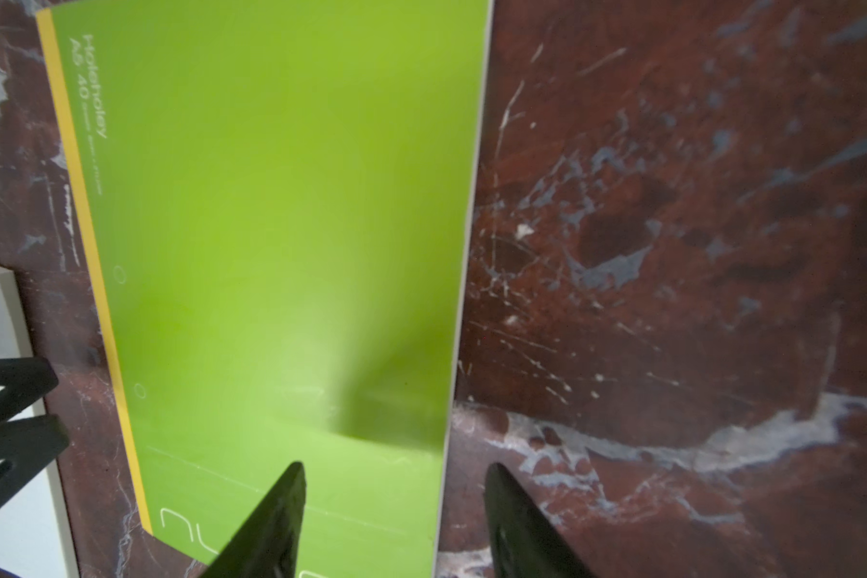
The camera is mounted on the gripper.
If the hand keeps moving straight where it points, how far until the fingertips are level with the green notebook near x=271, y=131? 4.5 centimeters
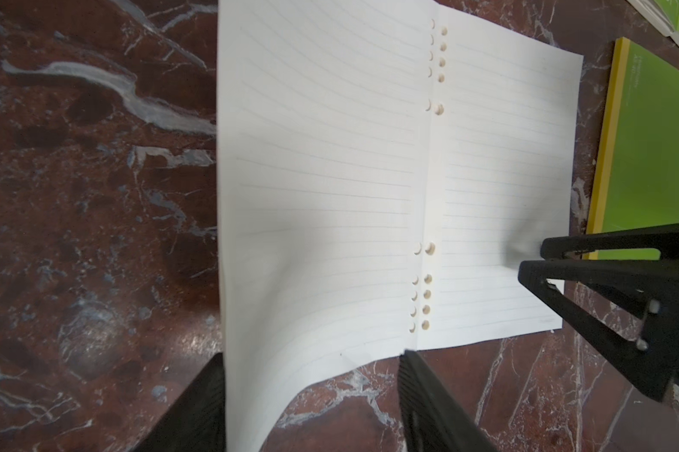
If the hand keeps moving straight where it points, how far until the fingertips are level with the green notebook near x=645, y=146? 20.2 centimeters
